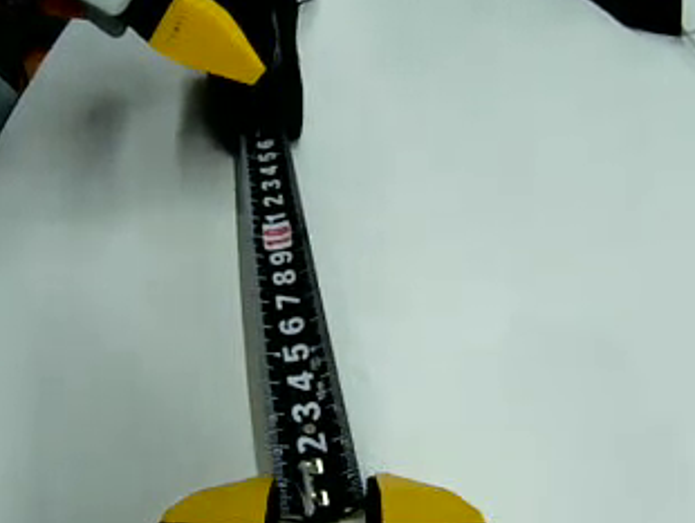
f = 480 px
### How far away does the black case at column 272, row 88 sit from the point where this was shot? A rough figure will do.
~21 centimeters.

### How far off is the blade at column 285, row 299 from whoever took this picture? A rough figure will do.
~15 centimeters.

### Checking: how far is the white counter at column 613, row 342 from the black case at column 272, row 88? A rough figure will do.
~18 centimeters.

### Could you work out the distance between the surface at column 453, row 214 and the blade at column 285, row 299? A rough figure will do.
~9 centimeters.

